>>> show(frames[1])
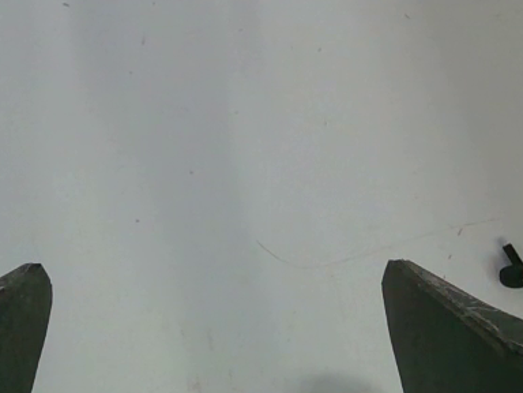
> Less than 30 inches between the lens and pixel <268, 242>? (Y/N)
Y.
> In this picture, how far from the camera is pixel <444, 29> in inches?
18.8 inches.
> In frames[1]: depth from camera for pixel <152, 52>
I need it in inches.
19.6 inches.
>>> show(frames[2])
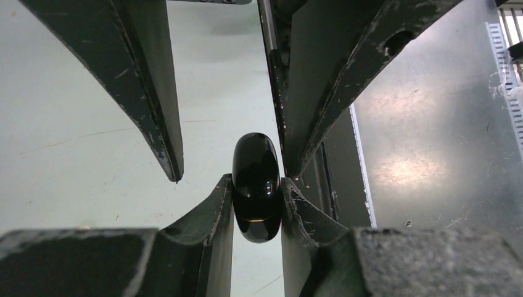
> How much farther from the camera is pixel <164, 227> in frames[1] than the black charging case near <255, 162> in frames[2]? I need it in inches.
12.1 inches.
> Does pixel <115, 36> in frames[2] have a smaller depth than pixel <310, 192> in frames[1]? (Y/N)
Y.
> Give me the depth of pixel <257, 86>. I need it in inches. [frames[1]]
18.6 inches.
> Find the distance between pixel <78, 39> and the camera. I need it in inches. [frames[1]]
20.2 inches.
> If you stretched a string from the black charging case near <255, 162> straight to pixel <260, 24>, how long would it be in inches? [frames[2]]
15.1 inches.
